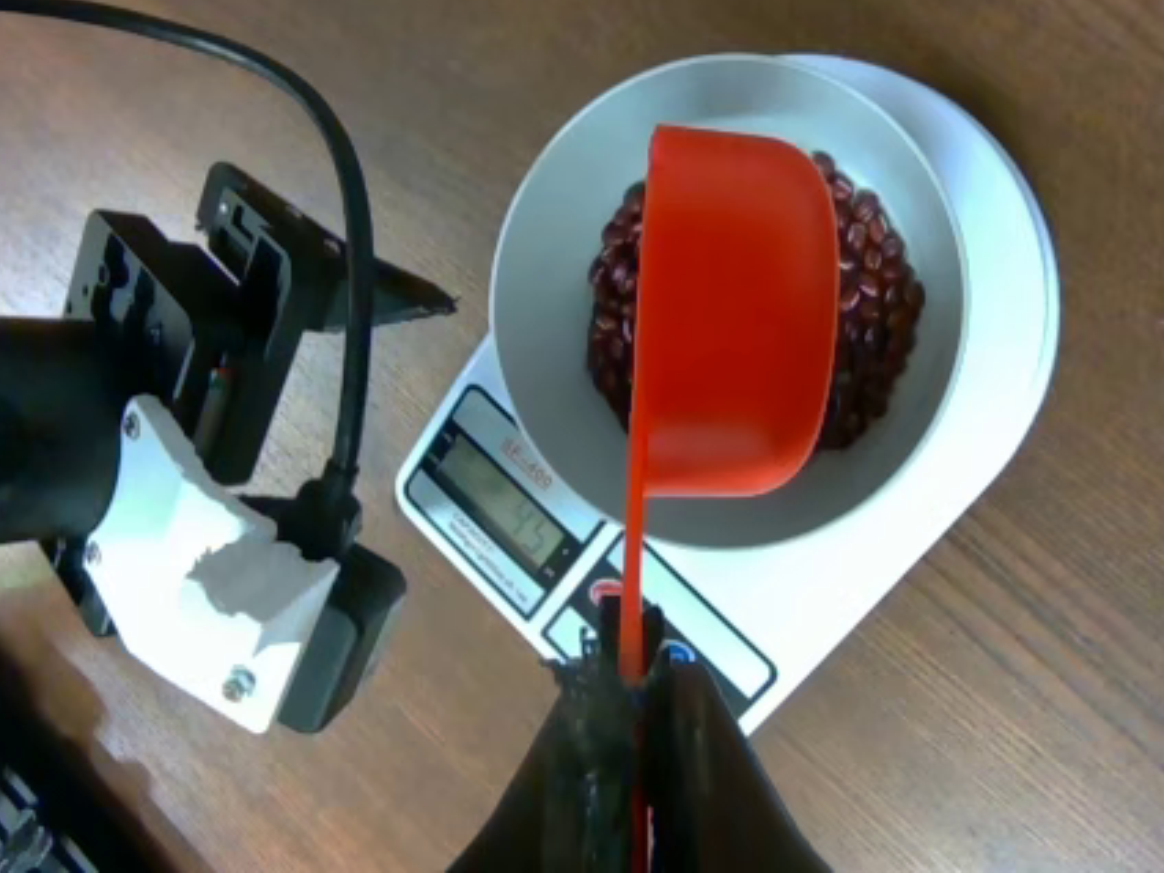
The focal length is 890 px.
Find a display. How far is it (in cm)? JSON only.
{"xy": [495, 498], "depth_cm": 31.5}
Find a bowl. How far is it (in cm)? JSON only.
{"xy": [734, 91], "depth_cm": 22.0}
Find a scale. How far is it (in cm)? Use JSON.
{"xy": [759, 602], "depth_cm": 27.9}
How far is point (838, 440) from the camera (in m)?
0.235
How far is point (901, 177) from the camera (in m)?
0.209
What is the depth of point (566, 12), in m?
0.320
